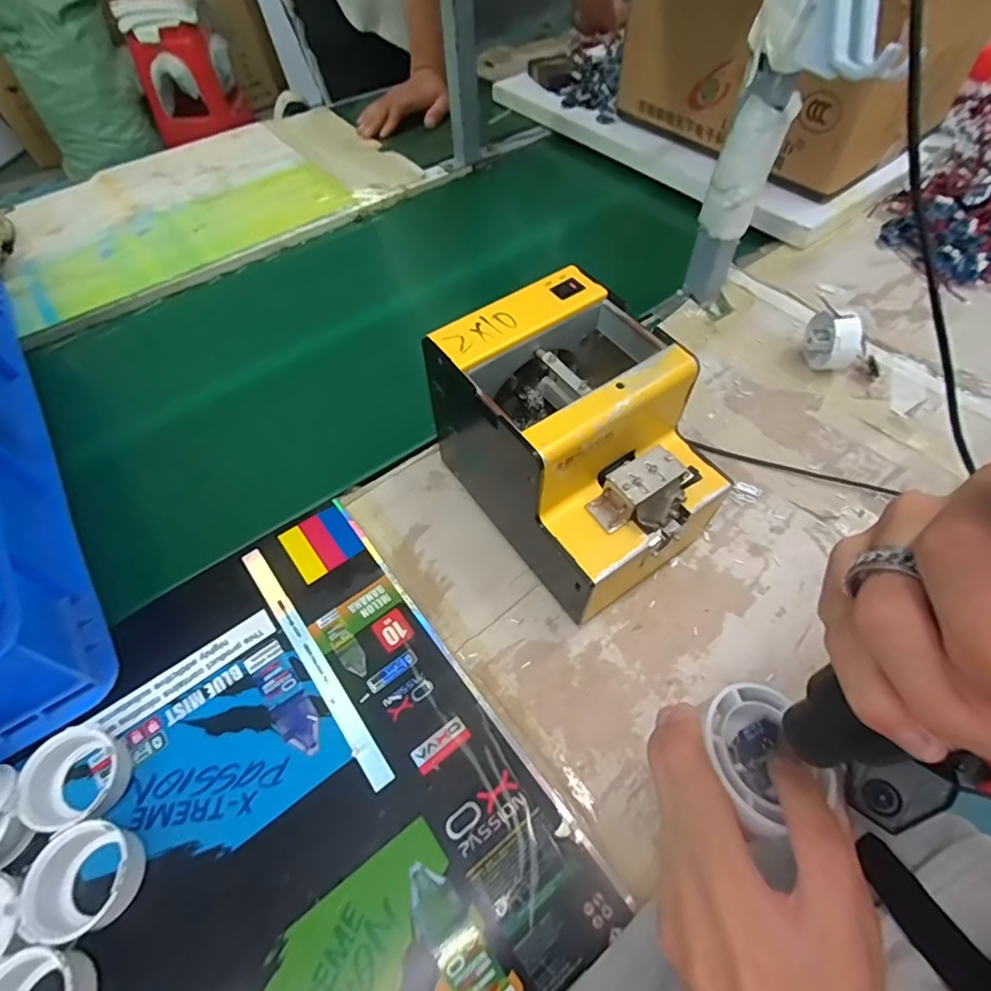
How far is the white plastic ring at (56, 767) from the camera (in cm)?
32.8
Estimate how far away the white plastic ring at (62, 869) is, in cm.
30.2
